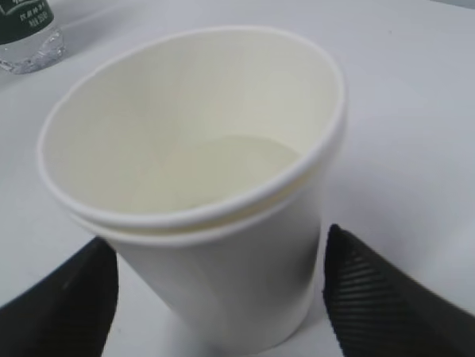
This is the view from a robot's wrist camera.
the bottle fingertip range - 27 centimeters
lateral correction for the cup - 1 centimeter left
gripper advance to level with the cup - 3 centimeters
